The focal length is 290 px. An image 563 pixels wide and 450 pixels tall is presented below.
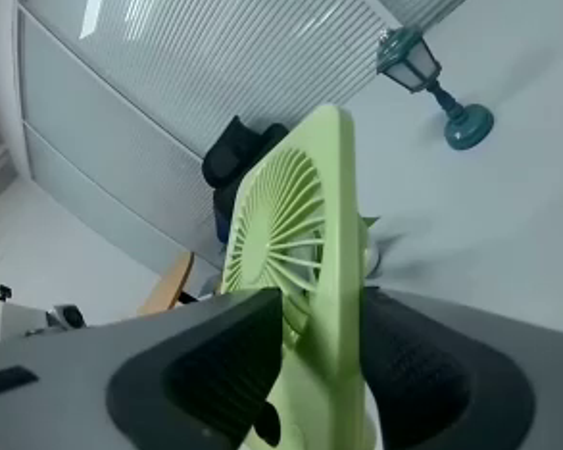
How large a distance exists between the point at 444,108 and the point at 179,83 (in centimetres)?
112.5

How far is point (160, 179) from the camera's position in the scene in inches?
69.28

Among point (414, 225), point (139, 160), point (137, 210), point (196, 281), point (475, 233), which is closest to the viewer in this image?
point (475, 233)

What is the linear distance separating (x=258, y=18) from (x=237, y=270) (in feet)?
3.107

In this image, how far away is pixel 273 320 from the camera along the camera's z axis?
0.378 feet

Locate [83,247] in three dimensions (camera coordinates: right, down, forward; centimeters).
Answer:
(-211.4, 32.1, 293.1)

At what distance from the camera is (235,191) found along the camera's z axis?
1224mm

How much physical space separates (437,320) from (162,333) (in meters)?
0.076

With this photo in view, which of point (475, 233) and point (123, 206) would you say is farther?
point (123, 206)

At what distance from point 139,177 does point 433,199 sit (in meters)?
1.887

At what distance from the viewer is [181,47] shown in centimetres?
97.3

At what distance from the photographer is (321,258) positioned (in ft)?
0.380

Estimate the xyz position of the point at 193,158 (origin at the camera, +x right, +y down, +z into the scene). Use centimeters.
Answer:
(-47.3, -33.5, 149.1)

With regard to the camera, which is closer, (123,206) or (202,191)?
(202,191)

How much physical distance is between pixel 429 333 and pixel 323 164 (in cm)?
7.7

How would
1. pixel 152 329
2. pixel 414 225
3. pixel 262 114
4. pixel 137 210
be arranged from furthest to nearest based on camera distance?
1. pixel 137 210
2. pixel 262 114
3. pixel 414 225
4. pixel 152 329

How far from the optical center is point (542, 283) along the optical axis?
0.625 ft

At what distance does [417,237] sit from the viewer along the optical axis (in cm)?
34.8

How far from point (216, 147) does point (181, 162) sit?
0.431 meters

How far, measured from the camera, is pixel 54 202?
2867mm

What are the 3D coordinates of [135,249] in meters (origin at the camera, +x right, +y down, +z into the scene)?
(-1.472, 0.285, 2.898)

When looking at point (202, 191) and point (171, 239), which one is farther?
point (171, 239)

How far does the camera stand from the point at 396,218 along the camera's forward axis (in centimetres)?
40.1
